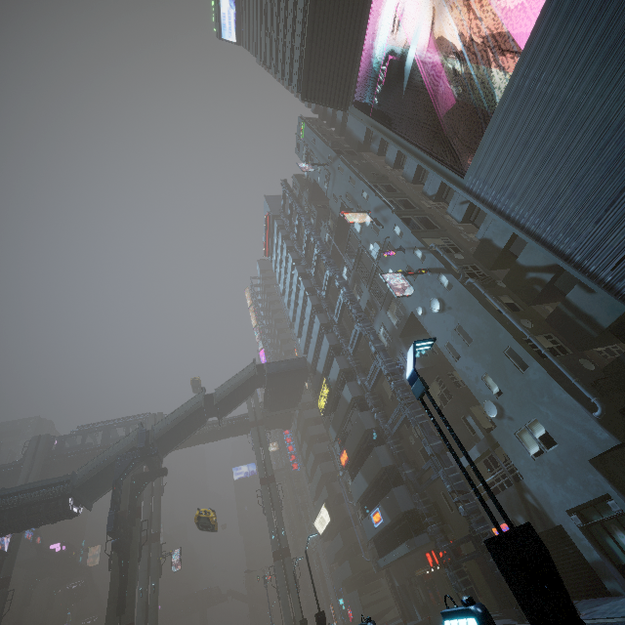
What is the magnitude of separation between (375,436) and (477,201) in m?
19.0

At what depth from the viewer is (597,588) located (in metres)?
12.9

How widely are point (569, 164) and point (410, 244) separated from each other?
11.4 m

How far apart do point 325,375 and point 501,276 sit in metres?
19.5

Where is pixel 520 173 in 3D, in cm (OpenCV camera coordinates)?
(824, -550, 1235)

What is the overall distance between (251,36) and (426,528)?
57998 millimetres

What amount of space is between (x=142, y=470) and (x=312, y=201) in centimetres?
3775

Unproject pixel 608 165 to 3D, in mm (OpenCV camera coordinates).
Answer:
(9195, -4560, 9695)

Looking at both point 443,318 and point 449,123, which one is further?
point 449,123

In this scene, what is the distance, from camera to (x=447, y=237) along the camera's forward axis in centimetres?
2202

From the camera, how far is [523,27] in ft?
93.2

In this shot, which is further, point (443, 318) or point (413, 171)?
point (413, 171)

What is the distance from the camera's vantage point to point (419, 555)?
25.4m

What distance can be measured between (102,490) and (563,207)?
42.5 metres

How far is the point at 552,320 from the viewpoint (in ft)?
48.5

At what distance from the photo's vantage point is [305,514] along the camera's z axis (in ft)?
248

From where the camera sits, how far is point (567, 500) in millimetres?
13555

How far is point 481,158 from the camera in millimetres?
13961

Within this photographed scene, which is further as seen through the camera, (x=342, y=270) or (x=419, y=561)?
(x=342, y=270)

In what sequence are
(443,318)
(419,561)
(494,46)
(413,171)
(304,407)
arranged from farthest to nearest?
(304,407) > (494,46) > (419,561) > (413,171) > (443,318)

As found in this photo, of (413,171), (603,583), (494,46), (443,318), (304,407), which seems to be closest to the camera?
(603,583)

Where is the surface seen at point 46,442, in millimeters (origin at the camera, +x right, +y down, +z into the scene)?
(-38853, 19034, 45625)

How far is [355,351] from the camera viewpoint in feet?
94.4
